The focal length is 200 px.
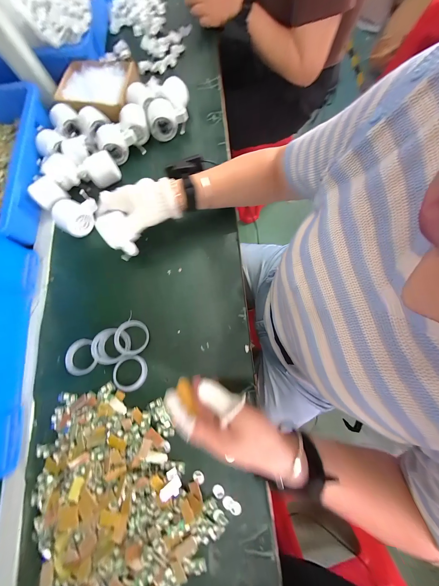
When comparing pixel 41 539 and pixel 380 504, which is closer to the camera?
pixel 380 504

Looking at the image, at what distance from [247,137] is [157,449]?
0.982 meters

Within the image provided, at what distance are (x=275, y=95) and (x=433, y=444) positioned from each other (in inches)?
35.44

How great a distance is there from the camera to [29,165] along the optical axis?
44.3 centimetres

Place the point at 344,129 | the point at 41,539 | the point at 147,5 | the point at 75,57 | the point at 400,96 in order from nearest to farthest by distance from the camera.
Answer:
the point at 400,96
the point at 344,129
the point at 41,539
the point at 75,57
the point at 147,5

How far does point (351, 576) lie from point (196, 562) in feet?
1.783

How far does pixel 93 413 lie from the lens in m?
0.355

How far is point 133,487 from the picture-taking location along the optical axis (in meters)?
0.321

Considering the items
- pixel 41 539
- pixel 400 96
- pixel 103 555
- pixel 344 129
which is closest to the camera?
pixel 400 96

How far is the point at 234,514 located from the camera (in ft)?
1.030

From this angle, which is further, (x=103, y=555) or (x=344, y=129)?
(x=103, y=555)

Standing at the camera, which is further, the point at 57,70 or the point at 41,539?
the point at 57,70

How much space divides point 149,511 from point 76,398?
217mm

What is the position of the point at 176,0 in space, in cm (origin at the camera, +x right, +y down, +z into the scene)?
(-13.3, -90.9, 63.6)

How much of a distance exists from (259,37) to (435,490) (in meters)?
0.962

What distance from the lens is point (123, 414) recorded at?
362mm

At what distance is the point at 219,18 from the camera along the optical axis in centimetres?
55.1

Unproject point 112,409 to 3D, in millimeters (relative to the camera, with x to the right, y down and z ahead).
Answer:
(-188, 205, 360)

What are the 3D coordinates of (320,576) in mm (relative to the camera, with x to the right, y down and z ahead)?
(259, 726, 525)

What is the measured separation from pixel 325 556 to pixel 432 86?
1003 millimetres

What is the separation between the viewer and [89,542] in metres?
0.312

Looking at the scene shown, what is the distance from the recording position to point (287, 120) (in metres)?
0.750

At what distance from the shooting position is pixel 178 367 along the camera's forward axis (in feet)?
1.220
